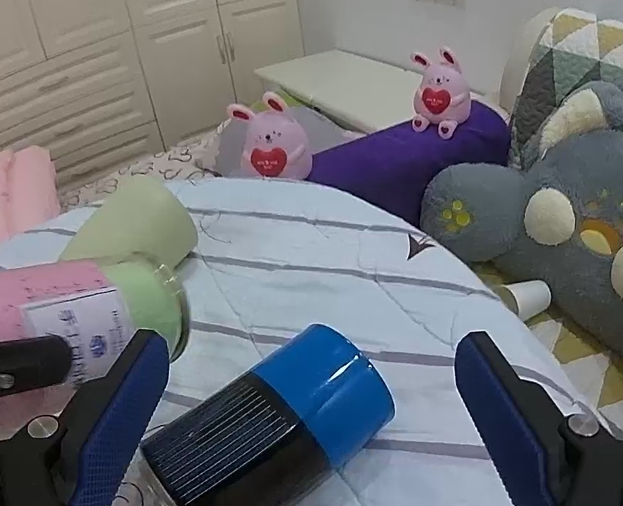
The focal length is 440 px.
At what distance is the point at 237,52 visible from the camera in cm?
187.0

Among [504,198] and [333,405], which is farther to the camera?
[504,198]

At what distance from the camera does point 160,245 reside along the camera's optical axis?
31.3 cm

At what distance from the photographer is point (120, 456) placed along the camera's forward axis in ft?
0.275

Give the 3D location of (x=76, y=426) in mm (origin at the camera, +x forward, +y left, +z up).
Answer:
(74, 46, -35)

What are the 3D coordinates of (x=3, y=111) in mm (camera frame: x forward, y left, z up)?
(1469, 1304, 574)

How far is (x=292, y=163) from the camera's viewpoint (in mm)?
664

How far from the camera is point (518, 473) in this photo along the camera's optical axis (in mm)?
76

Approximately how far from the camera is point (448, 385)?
0.776ft

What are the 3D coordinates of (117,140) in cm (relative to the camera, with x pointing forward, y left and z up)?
(180.3, 86.9, 49.5)

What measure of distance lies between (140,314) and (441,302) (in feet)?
0.629

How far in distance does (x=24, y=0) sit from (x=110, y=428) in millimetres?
1942

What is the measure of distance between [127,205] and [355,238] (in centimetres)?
17.8

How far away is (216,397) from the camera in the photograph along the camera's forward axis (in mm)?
190

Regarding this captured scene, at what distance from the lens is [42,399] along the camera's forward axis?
0.139 m

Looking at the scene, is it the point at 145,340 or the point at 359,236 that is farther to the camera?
the point at 359,236

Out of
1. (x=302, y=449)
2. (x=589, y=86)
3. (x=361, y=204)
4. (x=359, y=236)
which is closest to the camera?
(x=302, y=449)

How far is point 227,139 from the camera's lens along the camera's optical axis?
4.230ft

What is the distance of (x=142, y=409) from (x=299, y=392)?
0.306 ft

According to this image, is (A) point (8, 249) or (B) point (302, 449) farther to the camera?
(A) point (8, 249)

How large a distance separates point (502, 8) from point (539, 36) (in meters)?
0.299

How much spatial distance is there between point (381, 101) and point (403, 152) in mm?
542

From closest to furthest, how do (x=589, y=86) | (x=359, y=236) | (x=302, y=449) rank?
1. (x=302, y=449)
2. (x=359, y=236)
3. (x=589, y=86)
